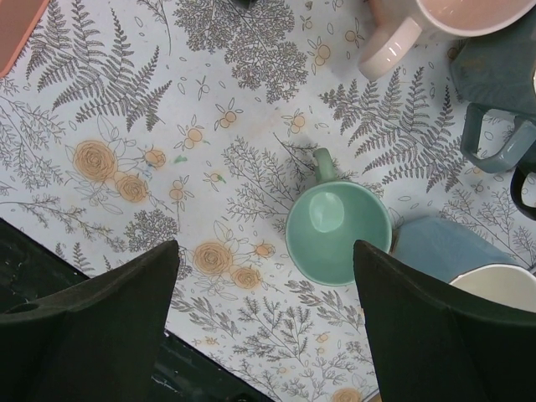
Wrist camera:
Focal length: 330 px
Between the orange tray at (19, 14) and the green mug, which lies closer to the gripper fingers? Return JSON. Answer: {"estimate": "green mug"}
